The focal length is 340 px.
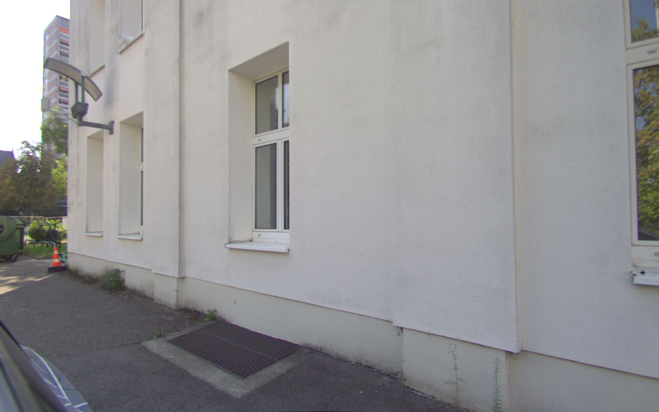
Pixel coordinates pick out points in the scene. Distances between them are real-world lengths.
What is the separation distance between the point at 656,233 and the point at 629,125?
0.60 meters

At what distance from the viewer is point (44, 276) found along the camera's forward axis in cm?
866

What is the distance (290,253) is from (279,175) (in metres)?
0.96

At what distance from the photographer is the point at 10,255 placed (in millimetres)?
10829

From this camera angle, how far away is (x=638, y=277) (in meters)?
1.89

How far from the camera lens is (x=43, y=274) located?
373 inches

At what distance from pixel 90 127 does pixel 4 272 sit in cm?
573

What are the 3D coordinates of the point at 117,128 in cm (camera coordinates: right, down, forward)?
(-417, -148, 689)

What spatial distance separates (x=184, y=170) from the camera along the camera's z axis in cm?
514

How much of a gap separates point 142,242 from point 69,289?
230 cm

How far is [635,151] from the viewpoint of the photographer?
6.34 feet

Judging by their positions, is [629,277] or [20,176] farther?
[20,176]

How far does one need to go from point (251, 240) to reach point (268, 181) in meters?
0.90

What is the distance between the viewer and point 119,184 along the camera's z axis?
687cm

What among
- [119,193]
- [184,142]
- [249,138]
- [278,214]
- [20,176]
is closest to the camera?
[278,214]

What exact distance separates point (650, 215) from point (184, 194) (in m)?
5.09

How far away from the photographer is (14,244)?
429 inches

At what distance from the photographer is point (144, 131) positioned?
715 centimetres

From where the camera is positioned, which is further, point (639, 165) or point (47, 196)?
point (47, 196)

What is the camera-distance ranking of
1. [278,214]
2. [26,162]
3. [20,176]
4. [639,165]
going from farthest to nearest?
[20,176], [26,162], [278,214], [639,165]

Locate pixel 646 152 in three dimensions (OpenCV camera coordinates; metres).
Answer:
(1.79, -0.28, 1.91)

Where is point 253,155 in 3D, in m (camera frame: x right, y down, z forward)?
(-0.98, -0.66, 4.73)

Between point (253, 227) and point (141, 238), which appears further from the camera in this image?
point (141, 238)
